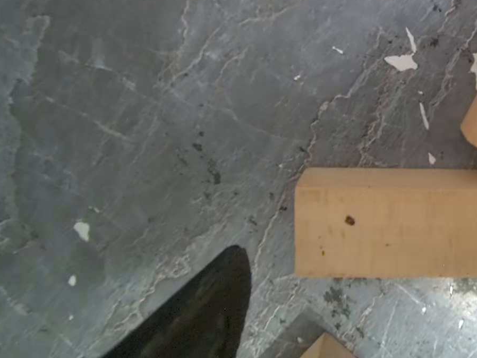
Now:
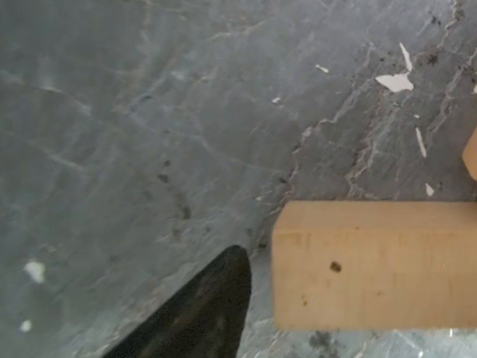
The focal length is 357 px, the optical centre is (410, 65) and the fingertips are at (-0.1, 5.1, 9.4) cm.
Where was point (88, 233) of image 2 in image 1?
[130, 196]
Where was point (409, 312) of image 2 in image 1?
[414, 261]
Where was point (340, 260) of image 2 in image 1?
[354, 214]
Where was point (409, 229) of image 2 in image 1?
[414, 188]
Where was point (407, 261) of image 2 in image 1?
[412, 216]
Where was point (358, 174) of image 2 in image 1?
[369, 144]
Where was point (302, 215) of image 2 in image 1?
[320, 176]
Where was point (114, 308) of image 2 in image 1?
[150, 264]
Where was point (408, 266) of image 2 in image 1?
[413, 220]
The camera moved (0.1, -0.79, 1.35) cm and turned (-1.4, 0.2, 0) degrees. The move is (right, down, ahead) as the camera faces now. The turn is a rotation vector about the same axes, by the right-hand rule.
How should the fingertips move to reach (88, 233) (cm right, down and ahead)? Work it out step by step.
In image 1: (130, 196)
Lens distortion: small
Corrected for the turn = (130, 196) rotated by (1.4, -0.2, 0) degrees = (130, 187)
Disparity in y = 187 − 233 = -46 px
Pixels from centre = 187 − 65 = 122 px
Depth = (focal length × move down − pixels from centre × move ahead) / disparity = (357 × (-0.79) − 122 × 1.35) / (-46) = (-282.03 − 164.7) / (-46) = -446.73 / (-46) = 9.7 cm
Right of the camera ≈ -8.8 cm
Down from the camera ≈ 4.3 cm
From the fingertips = (right, down, depth) − fingertips = (-8.8, 4.3, 9.7) − (-0.1, 5.1, 9.4) = (-8.7, -0.8, 0.3) cm
Would closing now pinch that exact spot? no
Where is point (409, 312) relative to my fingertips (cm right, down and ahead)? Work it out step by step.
In image 1: (414, 261)
Lens distortion: small
Corrected for the turn = (414, 261) rotated by (1.4, -0.2, 0) degrees = (413, 250)
Disparity in y = 250 − 312 = -62 px
Pixels from centre = 250 − 65 = 185 px
Depth = (focal length × move down − pixels from centre × move ahead) / disparity = (357 × (-0.79) − 185 × 1.35) / (-62) = (-282.03 − 249.75) / (-62) = -531.78 / (-62) = 8.6 cm
Right of the camera ≈ 0.0 cm
Down from the camera ≈ 5.6 cm
From the fingertips = (right, down, depth) − fingertips = (0.0, 5.6, 8.6) − (-0.1, 5.1, 9.4) = (0.1, 0.5, -0.8) cm
Would closing now pinch that exact spot? yes
